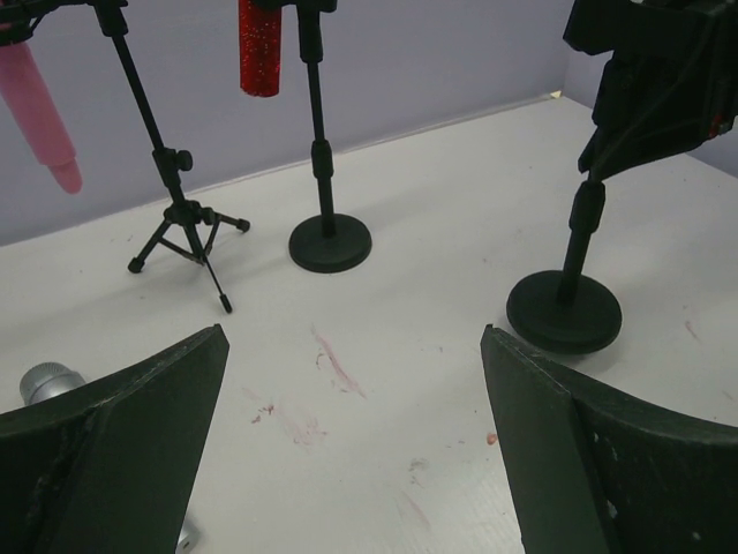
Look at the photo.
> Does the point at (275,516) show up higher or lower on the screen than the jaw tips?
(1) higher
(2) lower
(2)
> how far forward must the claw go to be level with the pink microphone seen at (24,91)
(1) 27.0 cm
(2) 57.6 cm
(1)
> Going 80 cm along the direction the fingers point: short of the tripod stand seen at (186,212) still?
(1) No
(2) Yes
(1)
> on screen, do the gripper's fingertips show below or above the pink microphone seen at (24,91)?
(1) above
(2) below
(2)
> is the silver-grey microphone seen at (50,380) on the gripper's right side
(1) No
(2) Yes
(1)
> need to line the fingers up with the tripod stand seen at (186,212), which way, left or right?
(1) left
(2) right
(1)
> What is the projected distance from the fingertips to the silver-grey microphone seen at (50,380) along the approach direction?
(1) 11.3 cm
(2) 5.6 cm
(1)
